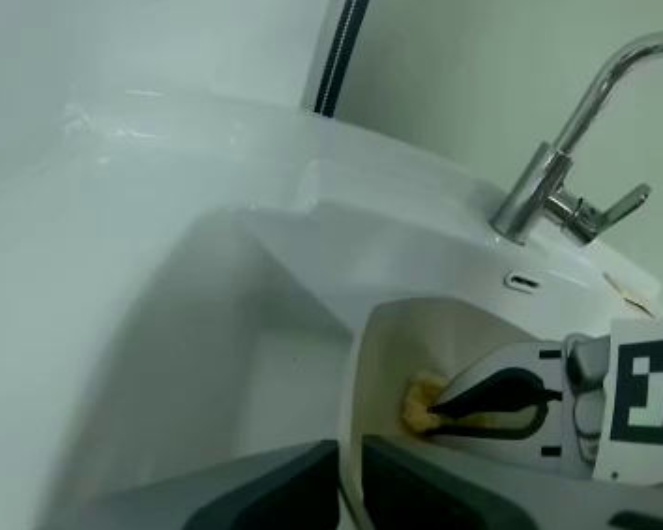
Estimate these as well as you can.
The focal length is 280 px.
Q: At what distance from the camera does pixel x=246, y=167 appear? Give it in inches.
A: 9.9 inches
Q: Given 4 inches, is pixel x=220, y=210 nearer the camera than that? Return a boolean.
A: false
Q: depth from camera for pixel x=343, y=317
Give it in inches.
A: 9.9 inches
Q: Pixel x=534, y=266: how much farther than pixel x=472, y=427? Give it in inches.
A: 3.5 inches
Q: How far from the camera would you say pixel x=92, y=235 is? Give it in inches.
A: 5.4 inches
Q: Find the depth of pixel x=115, y=278. Give it in inches.
A: 4.7 inches
Q: What's the 3D distance pixel x=220, y=210 to pixel x=92, y=235? Give it in inches.
A: 3.3 inches
